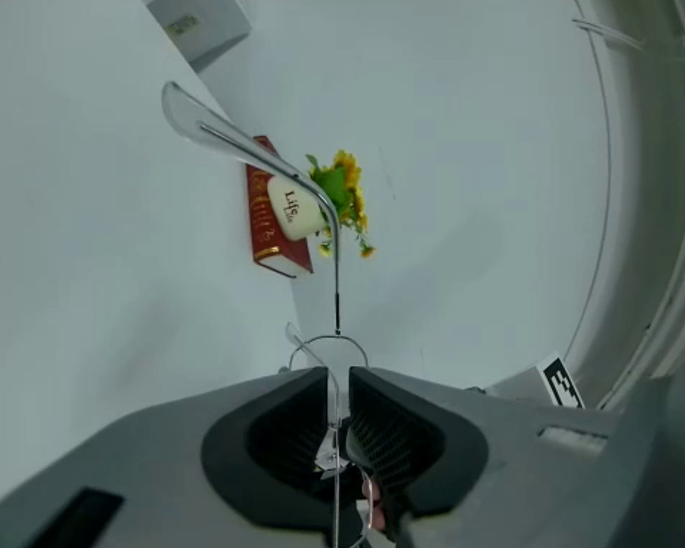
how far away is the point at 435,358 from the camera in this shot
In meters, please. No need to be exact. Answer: about 0.97 m
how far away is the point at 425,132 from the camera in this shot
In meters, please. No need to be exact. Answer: about 0.53 m
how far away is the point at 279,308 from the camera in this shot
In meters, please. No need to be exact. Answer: about 0.39 m
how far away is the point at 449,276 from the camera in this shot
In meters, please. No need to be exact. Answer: about 0.76 m
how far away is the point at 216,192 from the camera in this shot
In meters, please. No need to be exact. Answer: about 0.27 m
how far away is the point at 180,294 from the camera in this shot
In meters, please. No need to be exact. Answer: about 0.18 m
